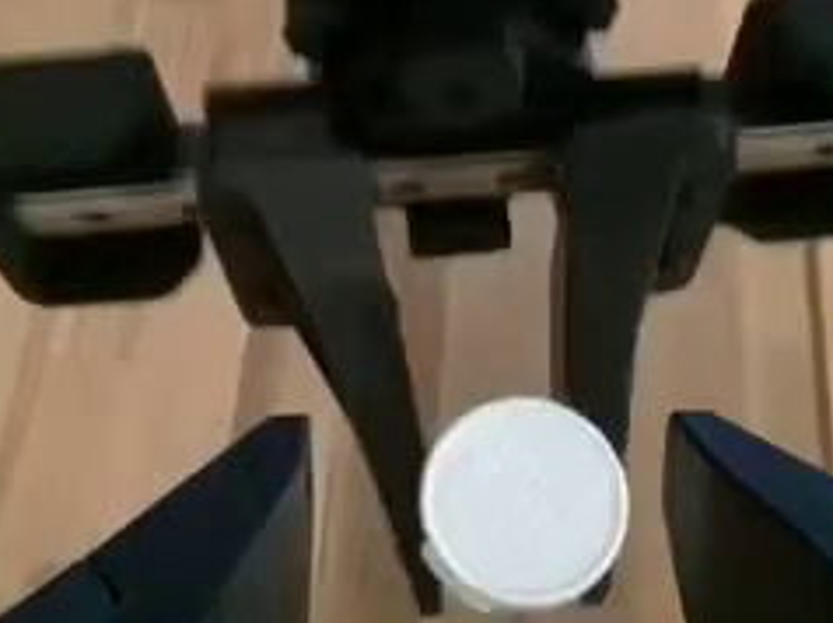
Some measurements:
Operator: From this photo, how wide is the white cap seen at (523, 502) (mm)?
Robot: roughly 26 mm
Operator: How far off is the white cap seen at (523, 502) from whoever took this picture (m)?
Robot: roughly 0.144 m
